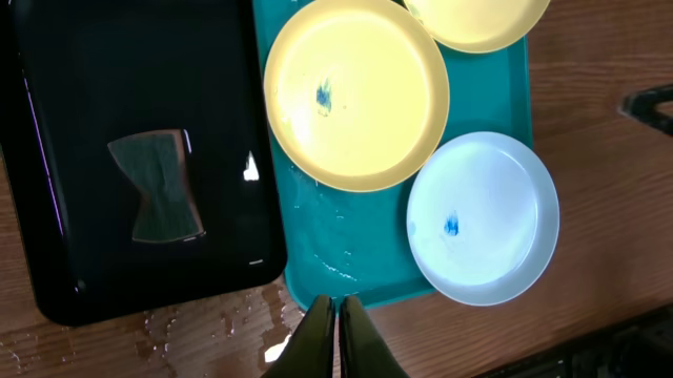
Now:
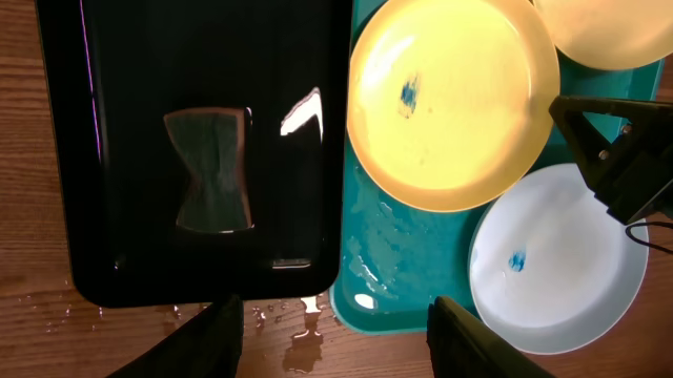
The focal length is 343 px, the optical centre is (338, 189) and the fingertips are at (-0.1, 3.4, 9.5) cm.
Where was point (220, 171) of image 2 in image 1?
[165, 184]
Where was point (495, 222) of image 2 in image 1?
[424, 194]
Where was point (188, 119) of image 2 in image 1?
[129, 142]
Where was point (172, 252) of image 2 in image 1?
[133, 269]
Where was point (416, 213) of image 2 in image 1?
[353, 199]
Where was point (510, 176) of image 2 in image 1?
[425, 151]
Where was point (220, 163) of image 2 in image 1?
[164, 177]
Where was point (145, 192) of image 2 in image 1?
[100, 216]
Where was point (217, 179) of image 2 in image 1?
[163, 191]
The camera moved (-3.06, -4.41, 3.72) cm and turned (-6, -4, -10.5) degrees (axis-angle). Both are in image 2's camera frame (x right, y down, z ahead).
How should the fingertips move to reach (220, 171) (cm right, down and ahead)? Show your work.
In image 1: (165, 184)
Lens distortion: small
With the camera's turn undone = (165, 184) rotated by (6, 4, 10.5) degrees = (199, 120)
Disparity in y = 120 - 171 = -51 px
Pixels from centre = 120 - 189 = -69 px
Depth = (focal length * move down - pixels from centre * move ahead) / disparity = (343 * (-4.41) - (-69) * 3.72) / (-51) = (-1512.63 - (-256.68)) / (-51) = -1255.95 / (-51) = 24.6 cm
Right of the camera = (x - centre x) * depth / focal length = (220 - 338) * 24.6 / 343 = -8.5 cm
Down from the camera = (y - centre y) * depth / focal length = (171 - 189) * 24.6 / 343 = -1.3 cm
From the fingertips = (right, down, depth) - fingertips = (-8.5, -1.3, 24.6) - (-0.1, 3.4, 9.5) = (-8.4, -4.7, 15.1) cm
Between the fingers? no
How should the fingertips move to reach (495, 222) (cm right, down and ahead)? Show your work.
In image 1: (424, 194)
Lens distortion: small
With the camera's turn undone = (424, 194) rotated by (6, 4, 10.5) degrees = (451, 176)
Disparity in y = 176 - 222 = -46 px
Pixels from centre = 176 - 189 = -13 px
Depth = (focal length * move down - pixels from centre * move ahead) / disparity = (343 * (-4.41) - (-13) * 3.72) / (-46) = (-1512.63 - (-48.36)) / (-46) = -1464.27 / (-46) = 31.8 cm
Right of the camera ≈ 14.7 cm
Down from the camera ≈ 3.0 cm
From the fingertips = (right, down, depth) - fingertips = (14.7, 3.0, 31.8) - (-0.1, 3.4, 9.5) = (14.8, -0.4, 22.3) cm
Between the fingers? no
